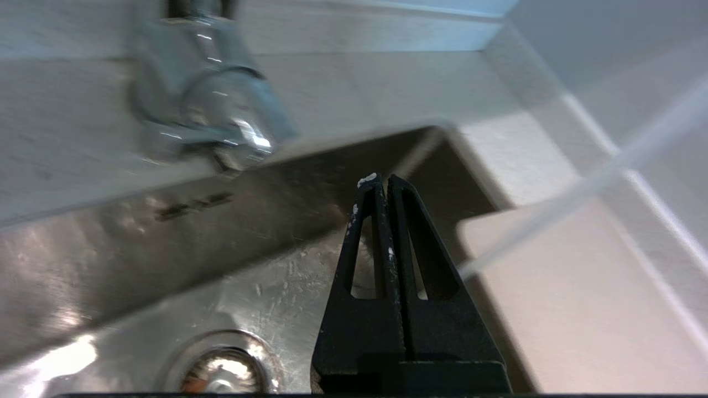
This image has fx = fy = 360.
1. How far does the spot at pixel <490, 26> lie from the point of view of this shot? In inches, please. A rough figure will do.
roughly 19 inches
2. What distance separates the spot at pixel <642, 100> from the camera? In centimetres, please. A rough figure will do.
roughly 46 centimetres
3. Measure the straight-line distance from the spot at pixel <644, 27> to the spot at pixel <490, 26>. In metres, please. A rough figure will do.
roughly 0.18 metres
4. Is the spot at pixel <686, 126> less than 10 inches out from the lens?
no
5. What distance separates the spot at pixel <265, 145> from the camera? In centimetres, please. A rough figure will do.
roughly 23 centimetres
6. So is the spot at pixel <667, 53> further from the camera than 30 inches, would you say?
no
